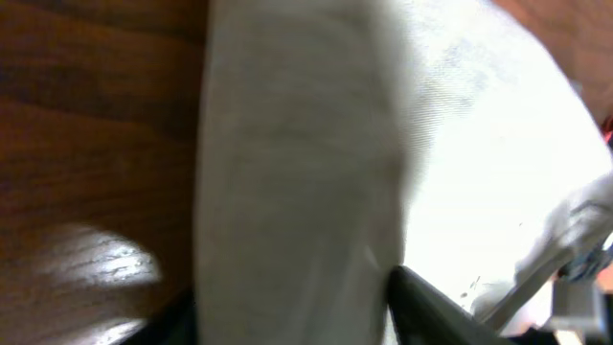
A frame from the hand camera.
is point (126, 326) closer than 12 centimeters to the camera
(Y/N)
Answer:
Y.
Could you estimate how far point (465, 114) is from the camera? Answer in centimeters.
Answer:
It's 13.7 centimeters away.
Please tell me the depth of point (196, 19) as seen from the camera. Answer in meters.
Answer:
About 0.071 meters.
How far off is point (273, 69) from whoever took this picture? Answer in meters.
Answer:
It's roughly 0.083 meters from the lens.
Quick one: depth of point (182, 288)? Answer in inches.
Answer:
Roughly 3.6 inches.
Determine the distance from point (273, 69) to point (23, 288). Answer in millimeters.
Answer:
Looks like 77 millimeters.
